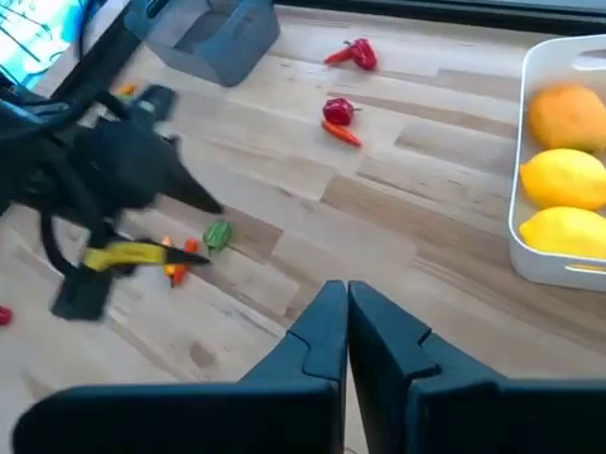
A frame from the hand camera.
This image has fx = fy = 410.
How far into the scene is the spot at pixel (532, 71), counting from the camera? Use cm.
35.2
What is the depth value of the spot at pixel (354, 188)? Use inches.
17.2
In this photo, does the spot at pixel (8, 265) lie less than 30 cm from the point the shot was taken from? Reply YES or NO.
NO
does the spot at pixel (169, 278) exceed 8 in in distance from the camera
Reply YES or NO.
YES
